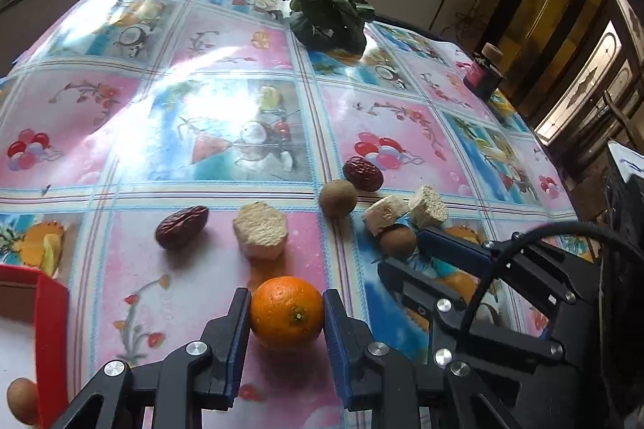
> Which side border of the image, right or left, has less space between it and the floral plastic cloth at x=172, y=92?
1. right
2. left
2. left
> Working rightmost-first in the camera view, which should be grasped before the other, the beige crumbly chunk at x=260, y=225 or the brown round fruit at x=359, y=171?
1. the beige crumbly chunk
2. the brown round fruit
2. the brown round fruit
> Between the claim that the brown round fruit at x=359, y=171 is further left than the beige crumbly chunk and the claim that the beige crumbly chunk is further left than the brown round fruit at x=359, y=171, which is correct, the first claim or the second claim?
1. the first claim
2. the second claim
2. the second claim
